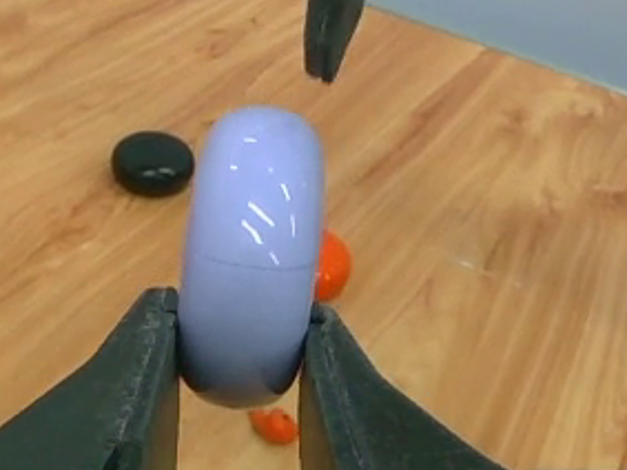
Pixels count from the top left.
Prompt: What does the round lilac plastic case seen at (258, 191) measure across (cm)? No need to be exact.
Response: About 2 centimetres.

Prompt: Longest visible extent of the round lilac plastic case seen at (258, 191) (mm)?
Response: About 47 millimetres.

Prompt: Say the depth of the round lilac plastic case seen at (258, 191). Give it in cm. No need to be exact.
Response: About 13 centimetres.

